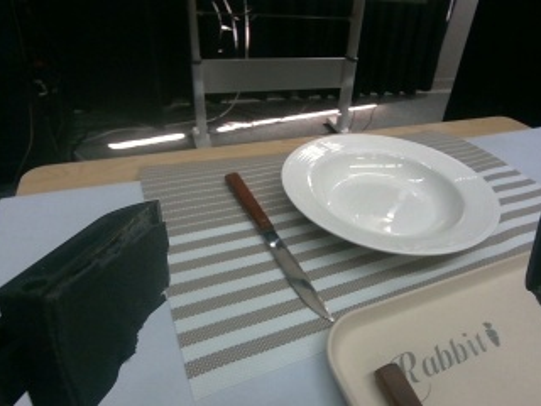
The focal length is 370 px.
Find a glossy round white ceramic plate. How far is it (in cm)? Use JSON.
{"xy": [376, 186], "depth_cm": 40.8}
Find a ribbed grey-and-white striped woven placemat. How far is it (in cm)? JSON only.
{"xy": [249, 330], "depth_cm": 25.2}
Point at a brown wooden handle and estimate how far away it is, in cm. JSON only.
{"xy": [242, 192], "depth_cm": 37.1}
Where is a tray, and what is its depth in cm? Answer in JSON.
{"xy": [482, 351], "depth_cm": 25.3}
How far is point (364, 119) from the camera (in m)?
2.239
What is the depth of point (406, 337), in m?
0.256
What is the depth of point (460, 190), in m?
0.383
